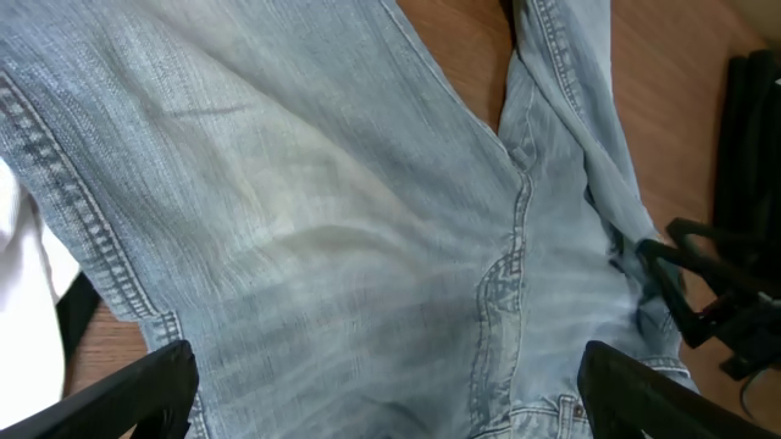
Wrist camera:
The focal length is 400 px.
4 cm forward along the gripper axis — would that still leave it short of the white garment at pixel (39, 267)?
yep
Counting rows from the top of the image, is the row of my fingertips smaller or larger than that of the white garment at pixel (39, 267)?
larger
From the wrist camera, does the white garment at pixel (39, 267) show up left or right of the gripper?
left
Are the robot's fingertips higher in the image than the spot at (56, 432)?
yep
